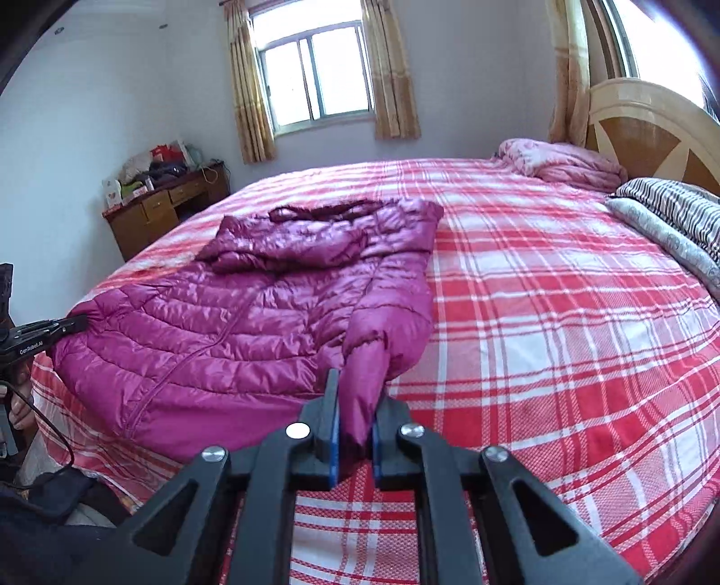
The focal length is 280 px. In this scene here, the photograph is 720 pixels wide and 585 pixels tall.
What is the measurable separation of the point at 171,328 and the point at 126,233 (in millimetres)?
2206

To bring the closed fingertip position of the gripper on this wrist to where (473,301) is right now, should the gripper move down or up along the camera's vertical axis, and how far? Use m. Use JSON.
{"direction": "up", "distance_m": 0.044}

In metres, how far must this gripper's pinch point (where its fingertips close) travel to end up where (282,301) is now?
0.19

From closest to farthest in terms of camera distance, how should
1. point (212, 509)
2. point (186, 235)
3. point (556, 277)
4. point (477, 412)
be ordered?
point (212, 509), point (477, 412), point (556, 277), point (186, 235)

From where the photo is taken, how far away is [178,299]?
1.068 feet

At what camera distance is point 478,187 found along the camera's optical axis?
68.9 centimetres

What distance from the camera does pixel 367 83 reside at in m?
1.79

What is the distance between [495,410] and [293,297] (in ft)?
0.76

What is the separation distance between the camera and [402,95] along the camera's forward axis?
1691mm

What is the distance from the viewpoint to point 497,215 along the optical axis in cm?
49.4

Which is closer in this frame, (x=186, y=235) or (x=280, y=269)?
(x=280, y=269)

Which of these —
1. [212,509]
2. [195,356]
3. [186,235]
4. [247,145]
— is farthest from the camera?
[247,145]

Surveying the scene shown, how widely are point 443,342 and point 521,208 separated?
0.49 m

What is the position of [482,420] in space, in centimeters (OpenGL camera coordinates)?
(9.6, -8.3, -17.3)

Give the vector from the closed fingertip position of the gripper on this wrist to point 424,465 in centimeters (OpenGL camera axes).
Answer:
(1.8, -0.5, 6.6)

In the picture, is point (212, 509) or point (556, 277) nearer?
point (212, 509)

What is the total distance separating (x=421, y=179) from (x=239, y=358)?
837mm

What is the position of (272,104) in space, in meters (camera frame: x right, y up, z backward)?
(-0.752, 1.965, -2.057)

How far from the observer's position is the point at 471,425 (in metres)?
0.17

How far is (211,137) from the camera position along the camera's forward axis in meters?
2.19

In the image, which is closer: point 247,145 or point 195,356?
point 195,356

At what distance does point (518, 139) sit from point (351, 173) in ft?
2.73

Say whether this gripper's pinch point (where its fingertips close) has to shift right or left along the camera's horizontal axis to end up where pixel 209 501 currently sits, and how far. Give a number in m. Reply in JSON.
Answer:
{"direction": "left", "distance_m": 0.036}

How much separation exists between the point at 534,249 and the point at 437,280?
0.626 ft

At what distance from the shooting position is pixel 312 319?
261 millimetres

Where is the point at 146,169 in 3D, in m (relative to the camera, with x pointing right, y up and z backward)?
(-1.756, 1.191, -1.669)

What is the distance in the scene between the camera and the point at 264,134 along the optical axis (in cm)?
209.4
